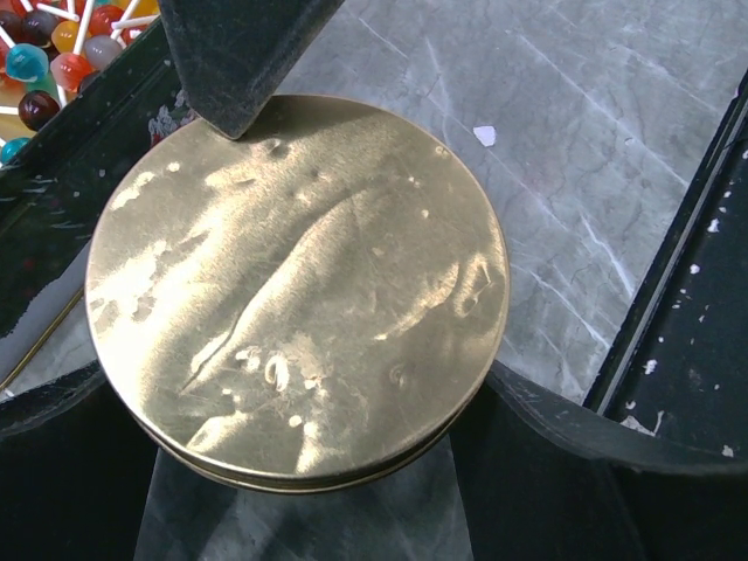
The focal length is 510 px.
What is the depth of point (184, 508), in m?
0.139
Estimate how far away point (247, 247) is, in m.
0.098
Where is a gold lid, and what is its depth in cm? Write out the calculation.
Location: (296, 289)
Edges: (98, 354), (500, 236)
Size in pixels = √((500 - 98)² + (354 - 236)²) = 419 px
Physical size ≈ 7.8 cm
Distance from the camera = focal length × physical size / size in pixels = 510 × 7.8 / 419 = 9.5 cm
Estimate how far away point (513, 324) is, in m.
0.161
